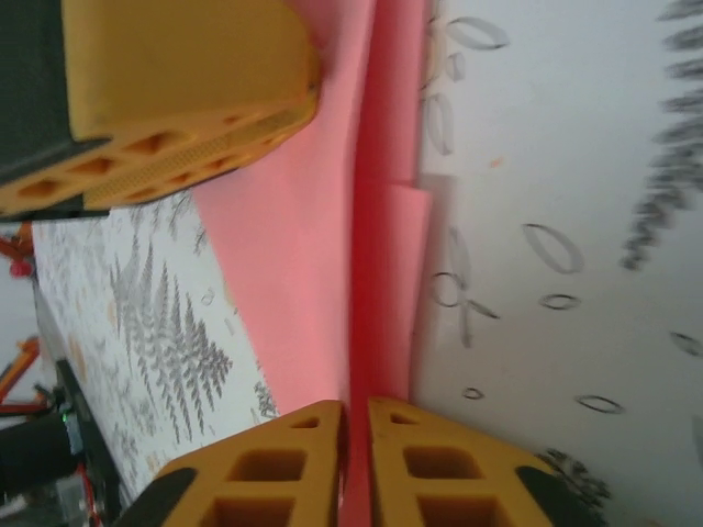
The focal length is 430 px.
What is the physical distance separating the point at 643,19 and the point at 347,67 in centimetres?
4.8

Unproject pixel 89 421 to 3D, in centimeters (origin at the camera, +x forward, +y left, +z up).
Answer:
(39.0, 24.0, -14.4)

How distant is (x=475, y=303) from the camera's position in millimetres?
75

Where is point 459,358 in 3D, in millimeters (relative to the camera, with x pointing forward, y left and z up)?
(79, -20, -18)

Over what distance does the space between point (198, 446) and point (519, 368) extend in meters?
0.167

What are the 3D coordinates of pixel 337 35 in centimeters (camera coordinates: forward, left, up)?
(8.4, 0.3, 4.4)

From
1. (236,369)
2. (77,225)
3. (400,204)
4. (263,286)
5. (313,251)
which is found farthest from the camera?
(77,225)

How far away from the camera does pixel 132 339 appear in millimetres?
249

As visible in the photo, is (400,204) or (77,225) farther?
(77,225)

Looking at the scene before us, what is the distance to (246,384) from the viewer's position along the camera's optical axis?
146 mm

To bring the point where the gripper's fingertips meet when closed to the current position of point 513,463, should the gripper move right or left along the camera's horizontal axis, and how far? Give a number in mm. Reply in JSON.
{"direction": "right", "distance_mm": 24}

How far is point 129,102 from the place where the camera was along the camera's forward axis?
0.062 metres

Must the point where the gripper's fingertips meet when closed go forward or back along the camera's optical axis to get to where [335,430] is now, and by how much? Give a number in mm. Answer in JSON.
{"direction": "back", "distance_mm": 17}

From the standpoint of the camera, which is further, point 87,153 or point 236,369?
point 236,369

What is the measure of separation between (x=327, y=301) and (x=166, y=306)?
0.124 metres

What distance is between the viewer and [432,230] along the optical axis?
8.0 centimetres

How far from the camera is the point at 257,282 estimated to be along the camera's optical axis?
0.417 ft

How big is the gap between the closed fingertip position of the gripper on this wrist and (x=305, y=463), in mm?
29

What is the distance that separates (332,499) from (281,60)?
7.0cm

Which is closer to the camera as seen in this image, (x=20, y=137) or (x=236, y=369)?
(x=20, y=137)

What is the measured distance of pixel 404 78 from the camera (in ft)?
0.255

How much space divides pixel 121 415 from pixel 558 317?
32.0cm

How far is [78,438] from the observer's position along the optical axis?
385mm

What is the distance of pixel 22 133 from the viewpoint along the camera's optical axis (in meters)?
0.061

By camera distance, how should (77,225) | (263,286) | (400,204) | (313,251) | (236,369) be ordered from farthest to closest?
1. (77,225)
2. (236,369)
3. (263,286)
4. (313,251)
5. (400,204)

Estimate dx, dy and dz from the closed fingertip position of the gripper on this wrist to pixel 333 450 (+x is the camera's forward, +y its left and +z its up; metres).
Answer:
(-0.024, 0.004, 0.004)

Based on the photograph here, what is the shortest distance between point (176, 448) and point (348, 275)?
0.176m
